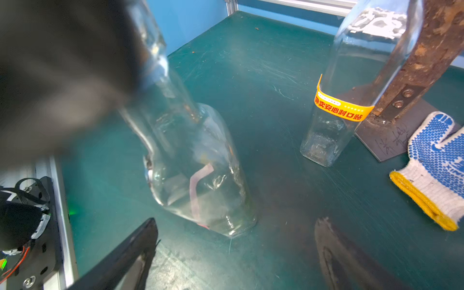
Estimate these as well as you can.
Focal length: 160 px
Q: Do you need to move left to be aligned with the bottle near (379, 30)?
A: no
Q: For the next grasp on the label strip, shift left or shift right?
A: right
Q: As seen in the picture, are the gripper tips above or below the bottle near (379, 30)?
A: below
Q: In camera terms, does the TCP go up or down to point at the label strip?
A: up
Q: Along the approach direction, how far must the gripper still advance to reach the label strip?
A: about 0.109 meters
